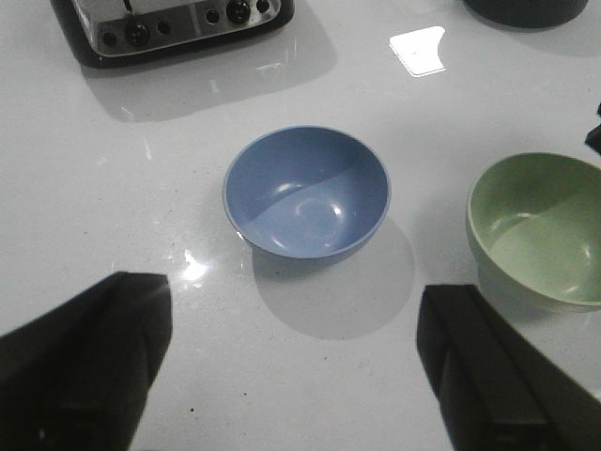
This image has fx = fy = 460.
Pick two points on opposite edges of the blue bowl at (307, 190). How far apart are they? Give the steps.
True span ≈ 13.2 cm
Opposite edges: (223, 192), (390, 192)
Apparent span = 390 - 223 = 167 px
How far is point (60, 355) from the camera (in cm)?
7.7
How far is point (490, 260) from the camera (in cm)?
32.1
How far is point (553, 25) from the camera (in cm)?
57.0
